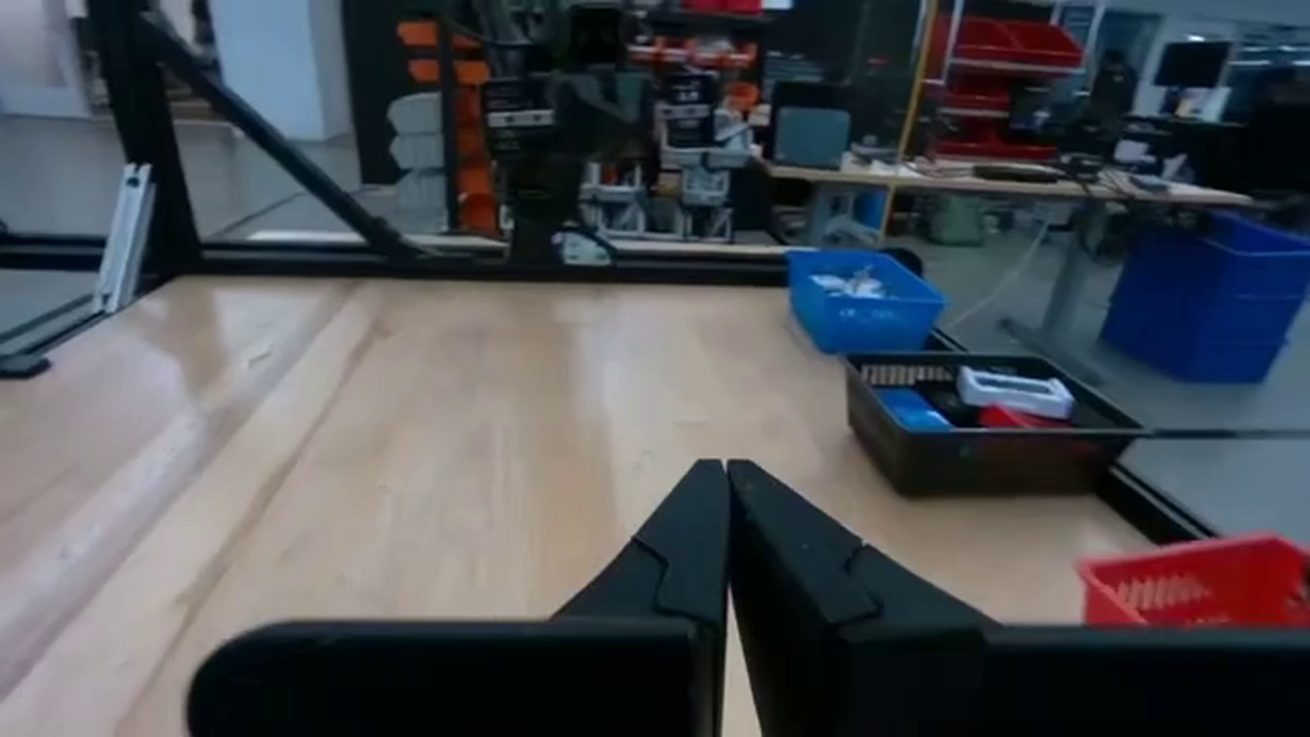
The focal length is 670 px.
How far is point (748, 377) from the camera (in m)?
0.547
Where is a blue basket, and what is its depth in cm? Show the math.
Position in the image: (860, 297)
Edge pixels: (791, 301), (944, 301)
Size in the image = 944 − 791 = 153 px
Actual size ≈ 14.3 cm
Depth = focal length × actual size ÷ size in the image = 670 × 14.3 ÷ 153 = 62.6 cm
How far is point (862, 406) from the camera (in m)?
0.436
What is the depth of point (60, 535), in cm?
32.9
